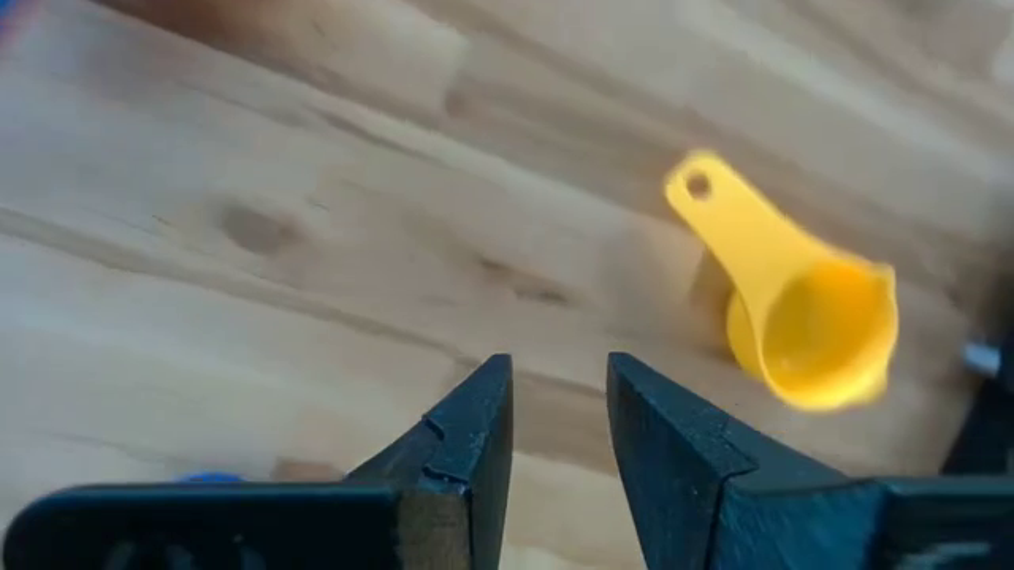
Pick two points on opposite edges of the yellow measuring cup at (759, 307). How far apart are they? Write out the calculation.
True span ≈ 6.8 cm
Edges: (732, 350), (807, 234)
Span in pixels = sqrt((807 - 732)^2 + (350 - 234)^2) = 138 px
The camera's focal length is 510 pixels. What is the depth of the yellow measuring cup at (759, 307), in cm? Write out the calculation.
Distance from the camera = focal length * true span / span in pixels = 510 * 6.8 / 138 = 25.1 cm
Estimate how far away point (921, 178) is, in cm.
27.4
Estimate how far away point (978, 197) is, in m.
0.283
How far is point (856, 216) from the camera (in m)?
0.271
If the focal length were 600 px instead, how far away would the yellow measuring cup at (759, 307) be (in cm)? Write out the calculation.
Distance from the camera = focal length * true span / span in pixels = 600 * 6.8 / 138 = 29.6 cm
